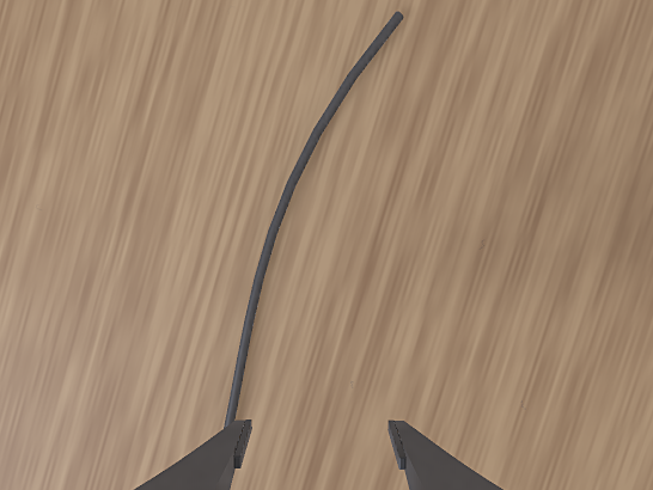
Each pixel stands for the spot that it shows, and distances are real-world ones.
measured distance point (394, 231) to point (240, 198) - 0.086m.
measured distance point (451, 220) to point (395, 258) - 0.037m.
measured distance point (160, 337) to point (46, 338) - 0.067m.
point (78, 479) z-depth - 0.242m.
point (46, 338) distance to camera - 0.239m.
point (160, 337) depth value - 0.237m.
